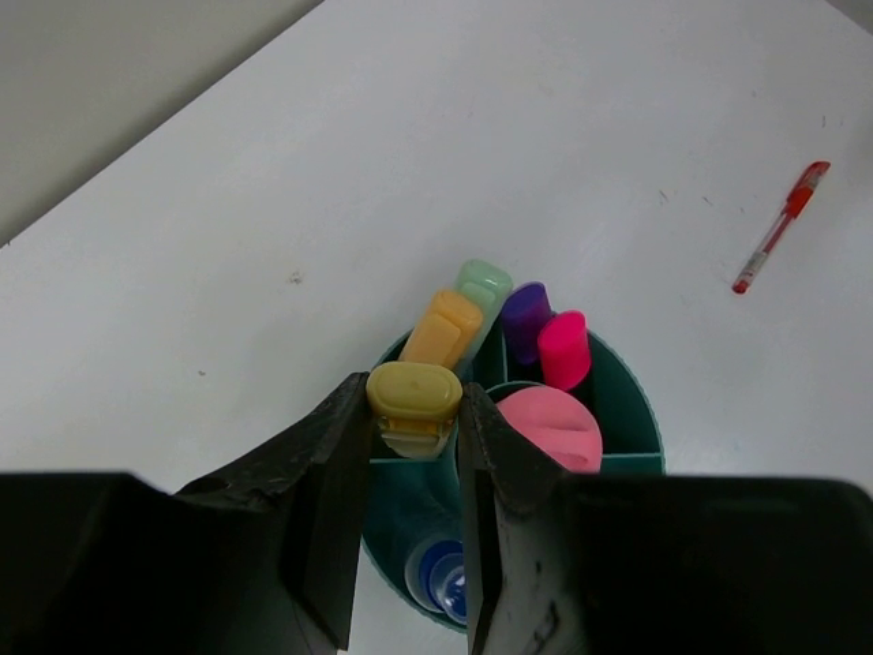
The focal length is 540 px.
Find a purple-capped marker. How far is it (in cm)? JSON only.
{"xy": [525, 313], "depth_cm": 24.6}
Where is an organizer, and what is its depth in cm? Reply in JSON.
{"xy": [629, 429], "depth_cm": 26.2}
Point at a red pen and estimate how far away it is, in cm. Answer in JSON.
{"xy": [805, 187], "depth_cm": 41.7}
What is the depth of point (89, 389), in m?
0.31
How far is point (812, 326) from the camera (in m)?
0.39
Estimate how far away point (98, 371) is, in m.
0.31
